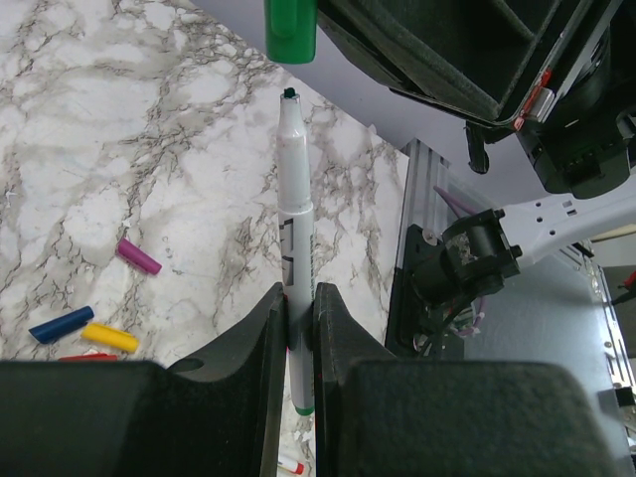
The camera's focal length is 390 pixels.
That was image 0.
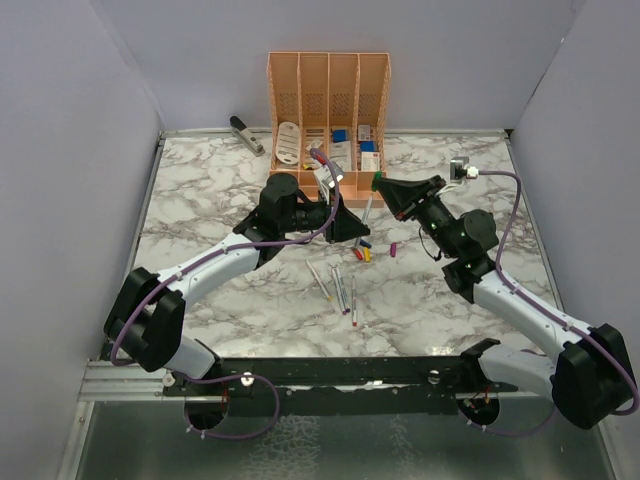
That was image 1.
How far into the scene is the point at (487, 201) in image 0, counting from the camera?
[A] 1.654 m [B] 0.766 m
[B] 0.766 m
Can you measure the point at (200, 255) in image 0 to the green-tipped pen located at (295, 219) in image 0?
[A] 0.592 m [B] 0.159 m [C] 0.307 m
[C] 0.307 m
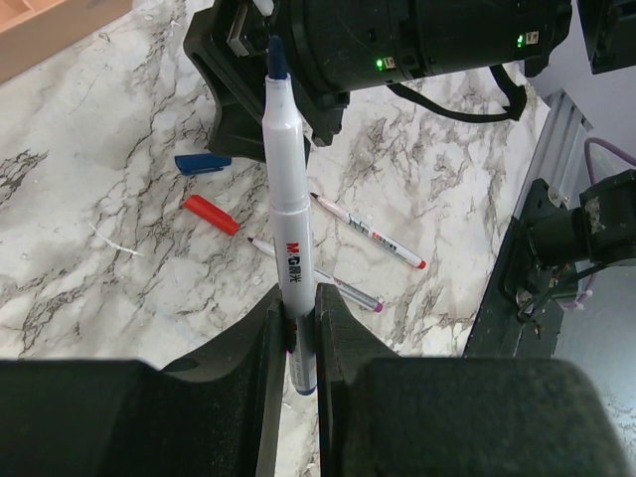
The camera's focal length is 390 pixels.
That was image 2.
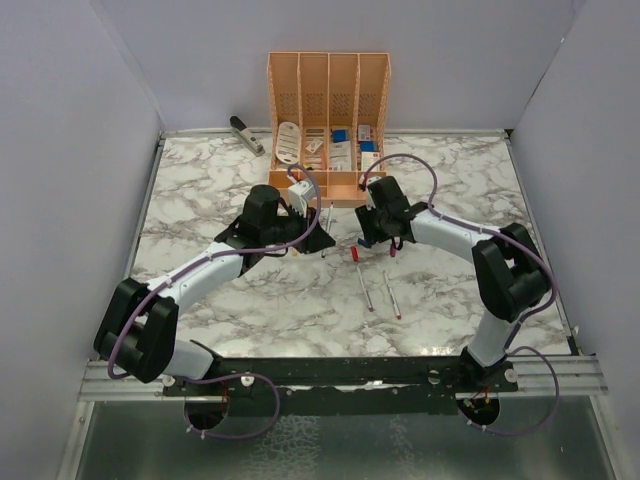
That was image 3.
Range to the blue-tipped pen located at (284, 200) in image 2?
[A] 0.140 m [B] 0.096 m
[B] 0.096 m
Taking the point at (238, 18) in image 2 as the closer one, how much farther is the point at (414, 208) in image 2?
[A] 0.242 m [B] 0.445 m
[A] 0.242 m
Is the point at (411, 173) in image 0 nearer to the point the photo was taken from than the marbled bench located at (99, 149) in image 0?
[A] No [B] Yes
[A] No
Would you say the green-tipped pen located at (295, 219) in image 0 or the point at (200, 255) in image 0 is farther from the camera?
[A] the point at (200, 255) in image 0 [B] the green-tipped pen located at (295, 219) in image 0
[A] the point at (200, 255) in image 0
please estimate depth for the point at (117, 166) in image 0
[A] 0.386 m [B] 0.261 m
[A] 0.386 m
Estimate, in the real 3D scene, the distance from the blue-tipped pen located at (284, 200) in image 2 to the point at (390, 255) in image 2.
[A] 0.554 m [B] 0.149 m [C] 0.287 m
[C] 0.287 m
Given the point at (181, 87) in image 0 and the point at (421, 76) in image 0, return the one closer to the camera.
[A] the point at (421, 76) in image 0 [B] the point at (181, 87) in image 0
[A] the point at (421, 76) in image 0
